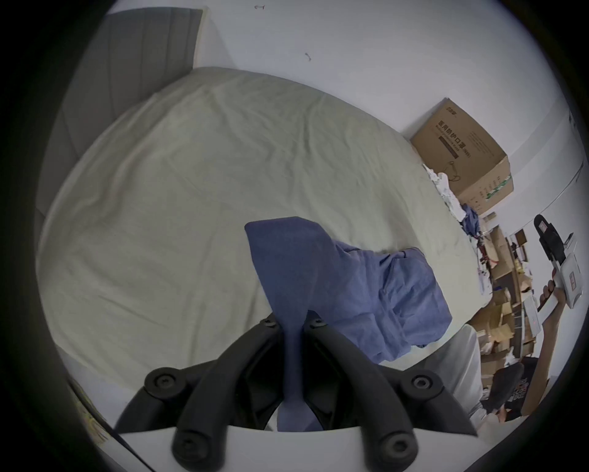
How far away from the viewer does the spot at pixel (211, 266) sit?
0.200 metres from the camera.
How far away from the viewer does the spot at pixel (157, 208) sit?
0.202 metres from the camera.
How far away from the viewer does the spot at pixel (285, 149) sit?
0.348 metres from the camera.
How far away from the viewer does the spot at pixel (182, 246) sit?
0.196 metres from the camera.
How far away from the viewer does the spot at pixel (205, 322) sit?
0.169 metres from the camera.
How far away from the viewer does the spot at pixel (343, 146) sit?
0.451 metres from the camera.
